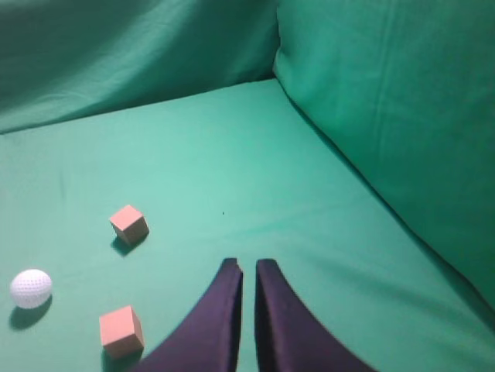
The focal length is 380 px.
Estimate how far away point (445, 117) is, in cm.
34.7
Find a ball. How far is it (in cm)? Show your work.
Position in the image: (31, 287)
Edges: (30, 269), (30, 308)
Apparent size = 308 - 269 = 39 px
Physical size ≈ 4.0 cm
Depth = focal length * physical size / apparent size = 380 * 4.0 / 39 = 39.0 cm
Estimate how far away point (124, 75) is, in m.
0.714
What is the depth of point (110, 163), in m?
0.600
